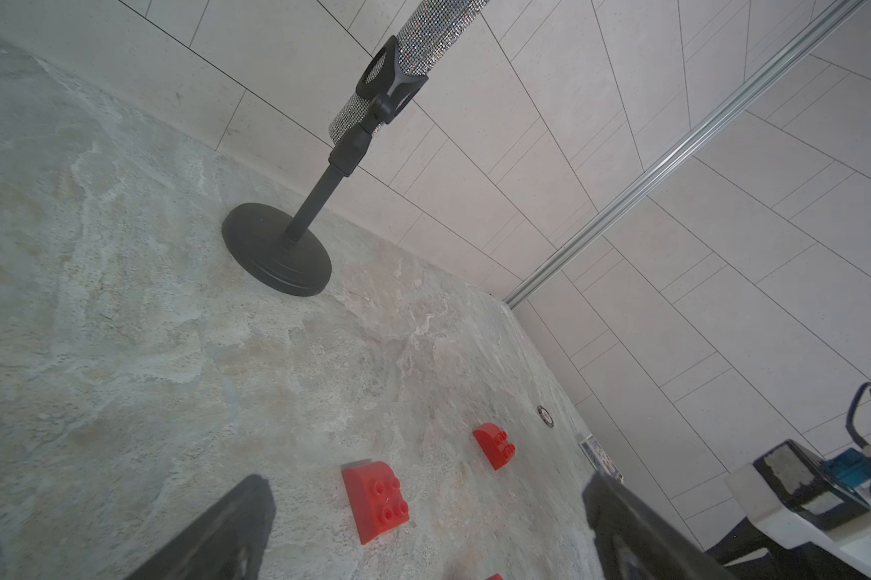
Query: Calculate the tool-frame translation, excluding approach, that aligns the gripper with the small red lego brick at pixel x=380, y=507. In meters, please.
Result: 0.035m to the left / 0.130m down.
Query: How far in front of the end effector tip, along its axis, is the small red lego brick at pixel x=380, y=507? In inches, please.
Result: Around 3.0in.
